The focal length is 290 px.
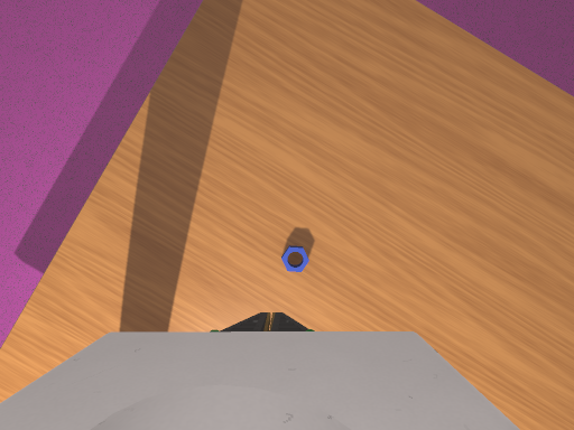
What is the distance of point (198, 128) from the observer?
1.311 ft

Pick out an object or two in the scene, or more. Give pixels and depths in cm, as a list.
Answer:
- nut [301,264]: 38.9 cm

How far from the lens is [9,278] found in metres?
1.07

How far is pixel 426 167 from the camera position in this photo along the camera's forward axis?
0.40 meters

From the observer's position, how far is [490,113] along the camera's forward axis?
399 mm

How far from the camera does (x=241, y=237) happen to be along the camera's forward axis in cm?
40.3

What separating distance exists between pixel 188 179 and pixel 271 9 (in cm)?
25.6

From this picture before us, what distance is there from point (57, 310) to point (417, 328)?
499 mm

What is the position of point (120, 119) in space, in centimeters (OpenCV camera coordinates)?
(-60.3, -34.7, 106.0)

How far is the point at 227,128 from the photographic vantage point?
1.311 feet

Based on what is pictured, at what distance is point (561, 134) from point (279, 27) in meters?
0.41

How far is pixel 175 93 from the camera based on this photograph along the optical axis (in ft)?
1.31

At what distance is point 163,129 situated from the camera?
40.0 cm

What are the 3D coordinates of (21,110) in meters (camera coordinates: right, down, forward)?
(-0.959, -0.379, 1.060)

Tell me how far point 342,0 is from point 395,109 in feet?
0.53
